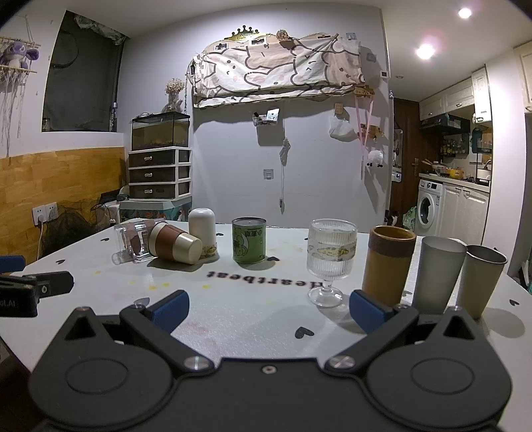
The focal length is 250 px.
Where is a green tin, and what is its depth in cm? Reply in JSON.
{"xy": [248, 230], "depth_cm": 49.1}
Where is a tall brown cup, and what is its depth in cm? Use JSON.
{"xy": [390, 246], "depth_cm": 30.1}
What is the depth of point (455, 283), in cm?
28.2
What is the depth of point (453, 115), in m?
2.03
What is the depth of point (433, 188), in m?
2.41
